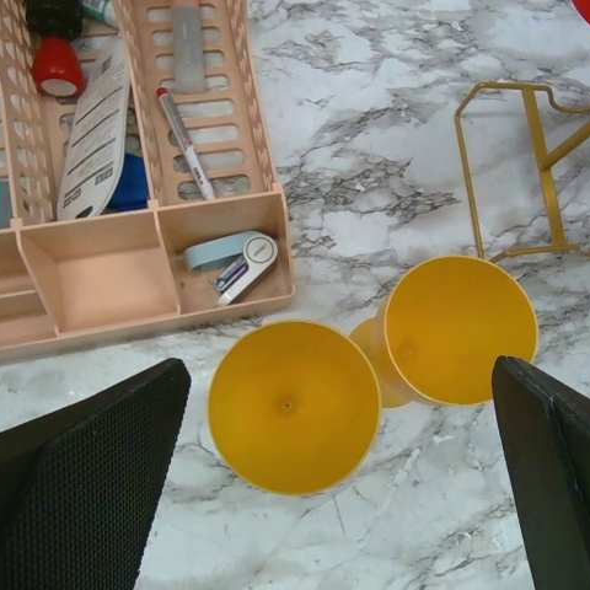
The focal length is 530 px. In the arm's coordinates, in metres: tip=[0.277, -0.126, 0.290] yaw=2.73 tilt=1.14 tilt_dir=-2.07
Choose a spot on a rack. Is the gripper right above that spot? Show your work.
Rack: pixel (39, 288)
Going straight down, the gripper lands at: (286, 411)
Error right in the picture ~ -0.158 m
Error up in the picture ~ 0.074 m
Picture right, in the arm's axes = (cos(yaw), sin(yaw)) = (cos(2.73), sin(2.73)) = (-0.916, 0.400)
Picture up, in the arm's axes = (-sin(yaw), cos(yaw)) = (-0.400, -0.916)
Move = error right * picture right + error up * picture up = -0.158 * (-0.916, 0.400) + 0.074 * (-0.400, -0.916) = (0.115, -0.131) m
Goal = tip + move = (0.277, -0.126) + (0.115, -0.131) = (0.392, -0.257) m
Length of the move = sqrt(0.115**2 + (-0.131)**2) = 0.174 m
Lined up (within 0.02 m)? 0.174 >= 0.02, so no
